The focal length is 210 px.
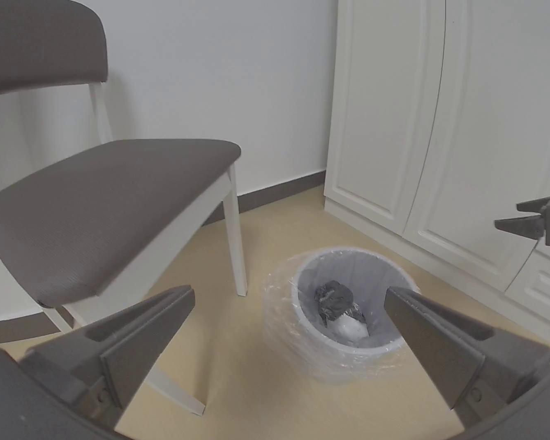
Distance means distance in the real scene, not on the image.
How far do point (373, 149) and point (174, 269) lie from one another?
80.3 cm

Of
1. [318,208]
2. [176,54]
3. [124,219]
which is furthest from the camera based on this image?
[318,208]

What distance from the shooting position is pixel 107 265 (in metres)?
0.134

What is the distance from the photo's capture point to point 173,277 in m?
0.662

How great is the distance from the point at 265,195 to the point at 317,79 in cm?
61.9

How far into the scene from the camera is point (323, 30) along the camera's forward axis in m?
0.712

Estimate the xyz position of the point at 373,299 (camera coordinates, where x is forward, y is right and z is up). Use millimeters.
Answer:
(434, 214, -181)

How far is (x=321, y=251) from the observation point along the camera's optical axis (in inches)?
16.99

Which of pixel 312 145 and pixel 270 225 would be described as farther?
pixel 312 145

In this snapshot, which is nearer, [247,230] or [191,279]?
[191,279]

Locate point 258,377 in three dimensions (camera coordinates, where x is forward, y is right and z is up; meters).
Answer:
(0.431, -0.040, -0.358)

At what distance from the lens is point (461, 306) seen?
521 mm

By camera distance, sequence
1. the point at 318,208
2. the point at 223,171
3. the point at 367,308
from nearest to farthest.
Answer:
1. the point at 223,171
2. the point at 367,308
3. the point at 318,208

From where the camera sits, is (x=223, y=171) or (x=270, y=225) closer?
(x=223, y=171)

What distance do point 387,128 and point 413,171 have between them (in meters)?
0.165

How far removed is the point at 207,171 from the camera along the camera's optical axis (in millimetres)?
278

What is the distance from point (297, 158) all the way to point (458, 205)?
740 millimetres

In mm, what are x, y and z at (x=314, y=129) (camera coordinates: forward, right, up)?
(993, 198, 454)

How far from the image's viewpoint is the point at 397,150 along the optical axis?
23.36 inches

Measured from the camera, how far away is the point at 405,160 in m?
0.582

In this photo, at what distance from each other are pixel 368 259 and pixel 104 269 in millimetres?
441

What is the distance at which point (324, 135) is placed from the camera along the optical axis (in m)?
1.056

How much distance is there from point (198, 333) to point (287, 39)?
3.484 ft
